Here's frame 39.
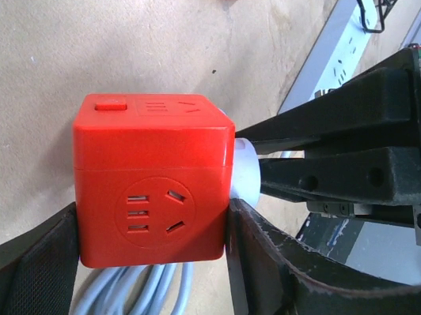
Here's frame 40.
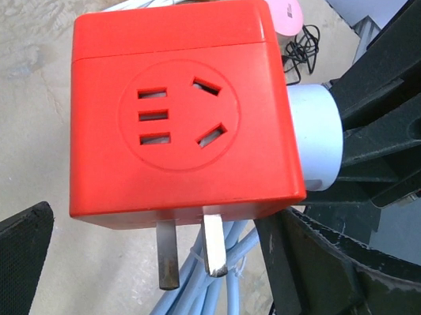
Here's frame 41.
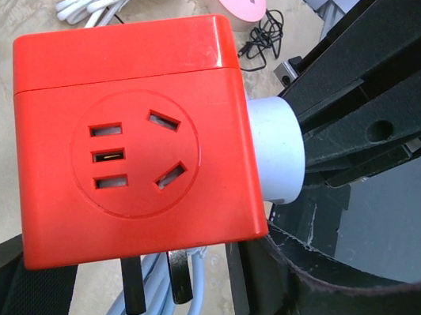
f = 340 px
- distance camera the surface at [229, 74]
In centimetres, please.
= 8.6
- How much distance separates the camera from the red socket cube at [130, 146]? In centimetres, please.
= 7.8
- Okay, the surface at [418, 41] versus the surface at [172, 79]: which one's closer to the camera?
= surface at [172, 79]
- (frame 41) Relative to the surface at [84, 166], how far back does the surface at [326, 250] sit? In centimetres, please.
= 39.2
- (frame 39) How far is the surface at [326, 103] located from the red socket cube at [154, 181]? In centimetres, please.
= 8.8
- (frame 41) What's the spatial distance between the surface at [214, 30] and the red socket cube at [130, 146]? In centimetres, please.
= 3.7
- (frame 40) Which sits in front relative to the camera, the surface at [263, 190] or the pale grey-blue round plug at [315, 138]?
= surface at [263, 190]
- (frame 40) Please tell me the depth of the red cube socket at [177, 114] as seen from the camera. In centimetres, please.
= 8.5
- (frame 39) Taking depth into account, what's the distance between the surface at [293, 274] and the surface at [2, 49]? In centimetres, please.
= 16.4
